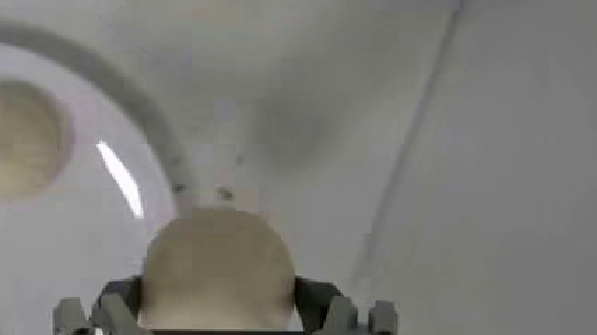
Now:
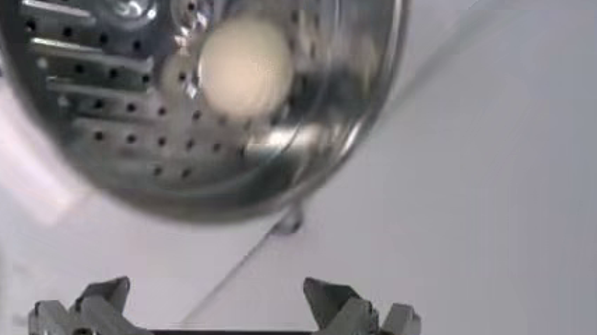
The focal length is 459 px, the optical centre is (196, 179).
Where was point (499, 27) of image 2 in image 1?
out of view
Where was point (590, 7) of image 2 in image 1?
out of view
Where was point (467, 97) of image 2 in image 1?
out of view
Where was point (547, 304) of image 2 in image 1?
out of view
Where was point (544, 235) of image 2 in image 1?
out of view
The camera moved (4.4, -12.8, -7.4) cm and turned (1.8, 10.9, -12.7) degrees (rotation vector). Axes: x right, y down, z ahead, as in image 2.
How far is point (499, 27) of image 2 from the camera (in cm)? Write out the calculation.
Same point in image 1: out of view, so can't triangulate
Depth by eye ≈ 58.3 cm
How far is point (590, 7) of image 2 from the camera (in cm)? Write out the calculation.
Same point in image 1: out of view, so can't triangulate
Depth by eye ≈ 59.7 cm
